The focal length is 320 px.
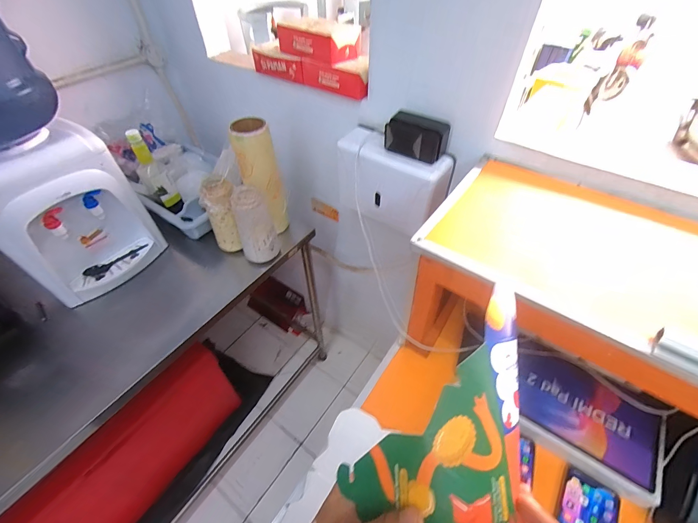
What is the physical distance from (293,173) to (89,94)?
0.653 meters

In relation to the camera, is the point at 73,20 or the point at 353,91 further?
the point at 73,20

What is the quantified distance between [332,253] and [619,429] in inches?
37.49

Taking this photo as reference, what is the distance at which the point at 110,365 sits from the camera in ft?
2.770

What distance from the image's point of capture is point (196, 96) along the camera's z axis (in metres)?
1.320

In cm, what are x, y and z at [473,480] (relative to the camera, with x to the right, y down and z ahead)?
(8.1, 14.4, 21.1)

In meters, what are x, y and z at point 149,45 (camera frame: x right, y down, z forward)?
(-0.668, -0.723, 1.081)

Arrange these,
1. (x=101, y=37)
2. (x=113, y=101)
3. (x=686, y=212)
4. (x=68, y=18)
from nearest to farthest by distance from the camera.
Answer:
(x=686, y=212) → (x=68, y=18) → (x=101, y=37) → (x=113, y=101)

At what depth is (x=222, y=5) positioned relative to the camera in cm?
104.8

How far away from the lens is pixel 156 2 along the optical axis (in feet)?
3.514

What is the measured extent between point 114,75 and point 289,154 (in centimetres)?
61.3

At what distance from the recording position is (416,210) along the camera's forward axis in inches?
29.62

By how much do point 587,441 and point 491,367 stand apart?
1.633 ft

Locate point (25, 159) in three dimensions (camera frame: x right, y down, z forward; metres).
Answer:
(-0.659, -0.209, 0.657)

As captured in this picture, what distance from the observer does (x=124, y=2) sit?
3.267 feet

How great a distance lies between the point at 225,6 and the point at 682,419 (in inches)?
61.23

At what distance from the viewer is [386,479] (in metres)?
0.221

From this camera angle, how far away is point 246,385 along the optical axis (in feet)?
5.100

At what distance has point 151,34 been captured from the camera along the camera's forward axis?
42.45 inches

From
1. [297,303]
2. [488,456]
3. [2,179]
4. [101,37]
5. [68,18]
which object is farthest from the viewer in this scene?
[297,303]

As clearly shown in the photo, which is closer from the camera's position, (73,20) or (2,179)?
(2,179)

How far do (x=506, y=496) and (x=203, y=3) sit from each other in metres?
1.321

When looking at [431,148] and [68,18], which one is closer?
[431,148]
